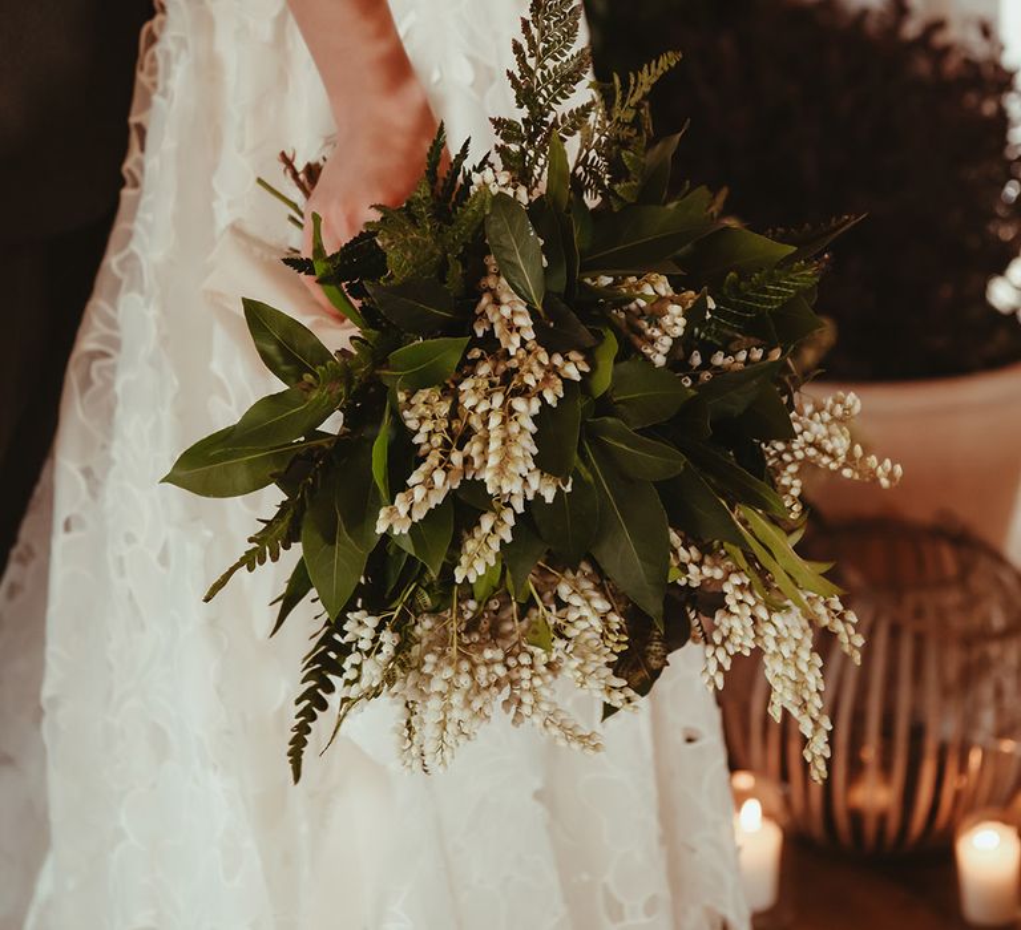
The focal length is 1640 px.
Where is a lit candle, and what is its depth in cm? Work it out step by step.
Pixel: (758, 854)
Edge pixels: (751, 797), (765, 909)
Apparent size = √((765 - 751)² + (909 - 797)²) = 113 px
True size ≈ 9.8 cm
Depth = focal length · true size / apparent size = 1640 · 9.8 / 113 = 142.2 cm
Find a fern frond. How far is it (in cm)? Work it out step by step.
Pixel: (315, 690)
Edge pixels: (294, 783), (337, 623)
Apparent size = √((337 - 294)² + (783 - 623)²) = 166 px
True size ≈ 8.6 cm
Depth = focal length · true size / apparent size = 1640 · 8.6 / 166 = 85.0 cm
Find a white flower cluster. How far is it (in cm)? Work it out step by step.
Pixel: (485, 427)
Edge pixels: (456, 581), (523, 302)
Apparent size = √((523 - 456)² + (581 - 302)²) = 287 px
True size ≈ 13.9 cm
Depth = focal length · true size / apparent size = 1640 · 13.9 / 287 = 79.4 cm
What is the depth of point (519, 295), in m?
0.801
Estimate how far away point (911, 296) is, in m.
1.715
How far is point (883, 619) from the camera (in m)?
1.447
